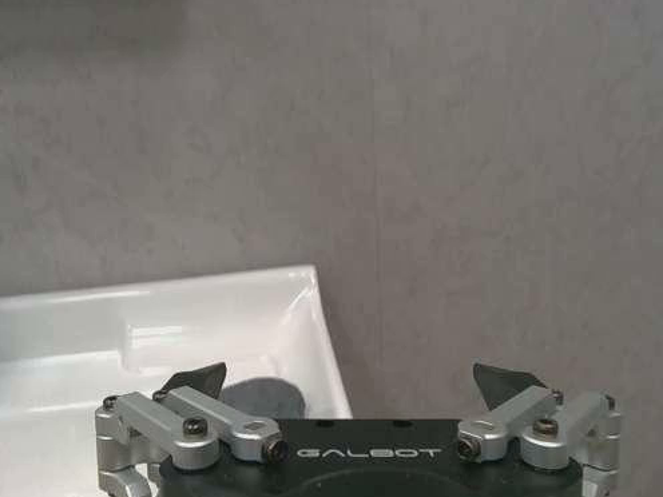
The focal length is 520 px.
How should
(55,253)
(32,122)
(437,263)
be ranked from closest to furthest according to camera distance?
(32,122) < (55,253) < (437,263)

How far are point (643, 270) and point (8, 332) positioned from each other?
2.591ft

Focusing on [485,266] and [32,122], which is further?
[485,266]

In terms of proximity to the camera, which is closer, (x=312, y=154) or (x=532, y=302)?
(x=312, y=154)

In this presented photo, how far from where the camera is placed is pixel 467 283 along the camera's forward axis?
0.665 metres

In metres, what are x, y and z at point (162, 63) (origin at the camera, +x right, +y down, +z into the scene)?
(-0.173, -0.190, 0.530)

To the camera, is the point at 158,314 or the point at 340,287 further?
the point at 340,287

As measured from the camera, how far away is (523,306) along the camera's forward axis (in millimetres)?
689

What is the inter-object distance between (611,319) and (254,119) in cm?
54.8

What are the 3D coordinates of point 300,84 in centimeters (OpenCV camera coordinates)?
(-3.4, -17.6, 55.8)

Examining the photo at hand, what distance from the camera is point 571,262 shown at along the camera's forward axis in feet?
2.225

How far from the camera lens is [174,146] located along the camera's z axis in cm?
55.7

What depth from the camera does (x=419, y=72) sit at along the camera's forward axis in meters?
0.573

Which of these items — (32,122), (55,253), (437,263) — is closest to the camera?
(32,122)

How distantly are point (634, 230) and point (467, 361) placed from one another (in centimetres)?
27.6

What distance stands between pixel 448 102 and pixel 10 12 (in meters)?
0.455

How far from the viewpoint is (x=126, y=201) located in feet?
1.863

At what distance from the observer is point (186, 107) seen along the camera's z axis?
0.547 m

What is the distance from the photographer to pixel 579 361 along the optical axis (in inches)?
28.74

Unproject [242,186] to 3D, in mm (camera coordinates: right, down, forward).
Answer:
(-99, -70, 582)

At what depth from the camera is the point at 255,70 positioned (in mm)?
546

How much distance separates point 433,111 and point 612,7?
230mm

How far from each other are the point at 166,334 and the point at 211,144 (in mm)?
214
